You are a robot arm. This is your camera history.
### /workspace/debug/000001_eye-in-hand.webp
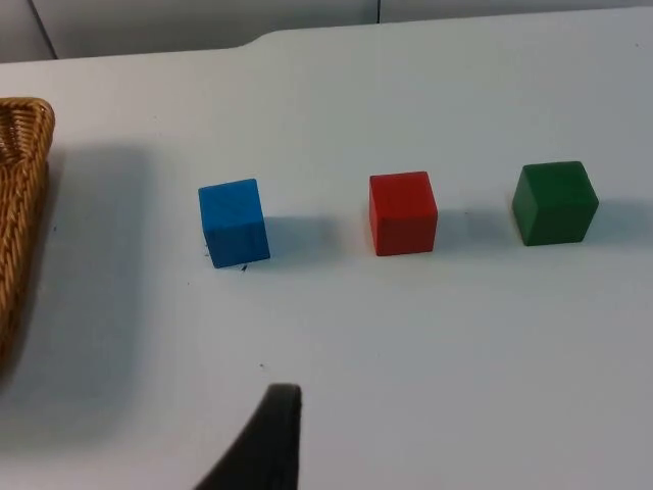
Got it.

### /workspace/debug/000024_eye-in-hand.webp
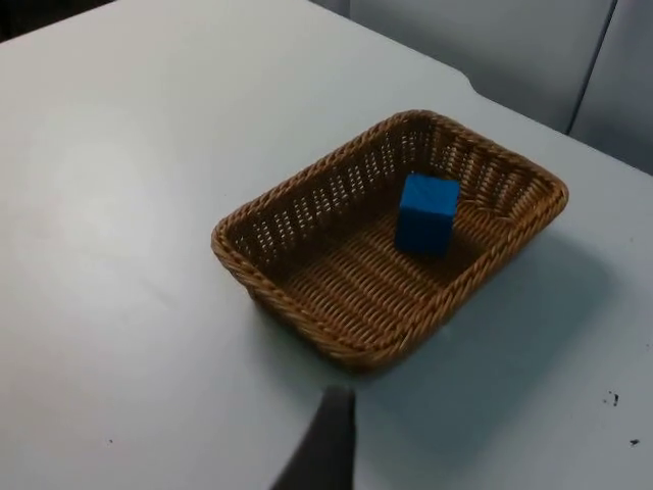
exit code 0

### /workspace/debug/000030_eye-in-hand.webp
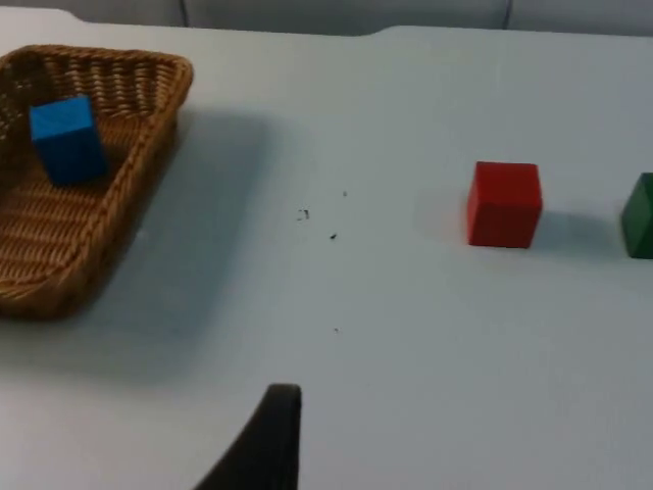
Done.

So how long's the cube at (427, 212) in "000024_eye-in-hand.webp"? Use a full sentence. The longest visible dimension of the cube at (427, 212) in "000024_eye-in-hand.webp" is 7.0 centimeters.
